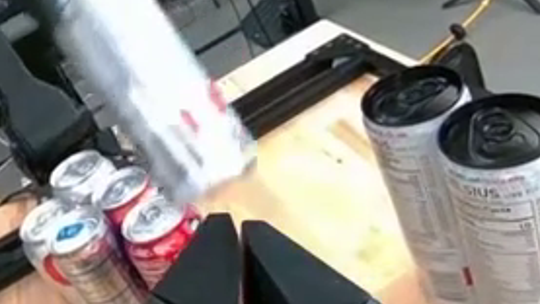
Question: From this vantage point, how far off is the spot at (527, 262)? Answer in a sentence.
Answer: The depth is 314 millimetres.

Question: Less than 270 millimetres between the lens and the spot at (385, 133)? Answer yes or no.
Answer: no

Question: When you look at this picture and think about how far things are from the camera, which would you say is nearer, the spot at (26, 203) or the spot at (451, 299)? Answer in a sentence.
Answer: The spot at (451, 299) is in front.

